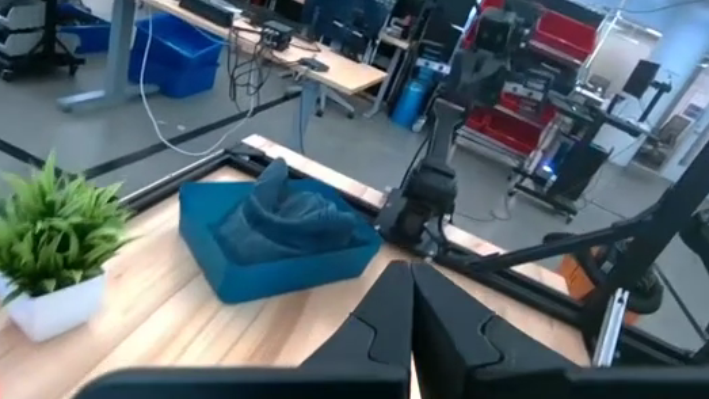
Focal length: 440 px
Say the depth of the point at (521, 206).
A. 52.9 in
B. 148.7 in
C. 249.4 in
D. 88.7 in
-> B.
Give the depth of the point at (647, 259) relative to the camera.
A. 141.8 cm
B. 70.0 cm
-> B.
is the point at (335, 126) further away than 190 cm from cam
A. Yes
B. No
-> A.
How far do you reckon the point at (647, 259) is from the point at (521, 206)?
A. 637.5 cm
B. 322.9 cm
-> B.
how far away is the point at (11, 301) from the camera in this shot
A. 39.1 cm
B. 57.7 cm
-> A.
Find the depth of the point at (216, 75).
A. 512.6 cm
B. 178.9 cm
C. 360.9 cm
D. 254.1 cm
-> C.
